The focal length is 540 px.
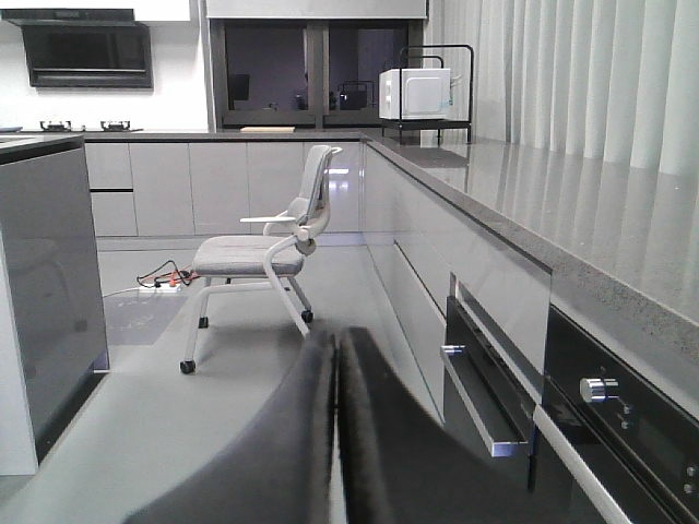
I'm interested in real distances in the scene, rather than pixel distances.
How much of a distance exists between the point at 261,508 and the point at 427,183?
1.57 m

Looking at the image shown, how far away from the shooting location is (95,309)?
206.6 centimetres

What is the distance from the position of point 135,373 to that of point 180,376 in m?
0.18

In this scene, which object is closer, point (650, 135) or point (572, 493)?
point (572, 493)

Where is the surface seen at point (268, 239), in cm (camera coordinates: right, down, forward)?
(-31.0, 1.1, 244.4)

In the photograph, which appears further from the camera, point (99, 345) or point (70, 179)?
point (99, 345)

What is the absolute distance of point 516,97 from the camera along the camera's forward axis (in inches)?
98.63

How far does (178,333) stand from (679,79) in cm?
213.4

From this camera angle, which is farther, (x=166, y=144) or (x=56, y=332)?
(x=166, y=144)

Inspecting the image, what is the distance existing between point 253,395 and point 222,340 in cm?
53.0

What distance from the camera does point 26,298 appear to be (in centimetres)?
155.8

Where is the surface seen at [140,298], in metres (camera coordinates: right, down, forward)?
(-1.063, 0.334, 2.944)

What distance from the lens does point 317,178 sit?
6.927 feet

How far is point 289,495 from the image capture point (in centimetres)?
6.1

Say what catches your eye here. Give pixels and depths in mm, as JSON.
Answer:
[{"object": "chair", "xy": [257, 257], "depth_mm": 2180}]

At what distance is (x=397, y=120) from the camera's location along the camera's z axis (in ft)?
9.09

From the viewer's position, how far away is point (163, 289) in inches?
120.87

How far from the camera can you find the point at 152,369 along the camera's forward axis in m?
2.17
